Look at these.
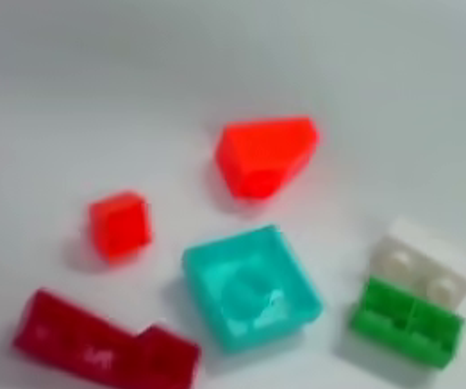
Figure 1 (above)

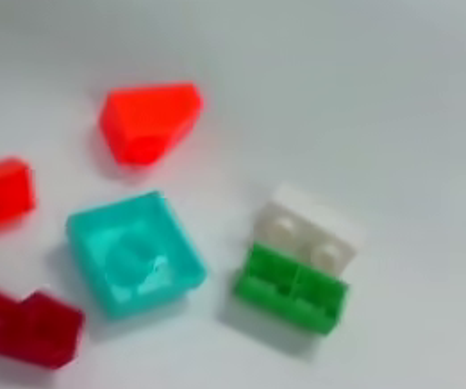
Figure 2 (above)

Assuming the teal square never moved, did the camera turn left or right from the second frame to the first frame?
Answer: left
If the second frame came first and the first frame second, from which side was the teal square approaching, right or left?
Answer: left
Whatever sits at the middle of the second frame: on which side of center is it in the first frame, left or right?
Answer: right
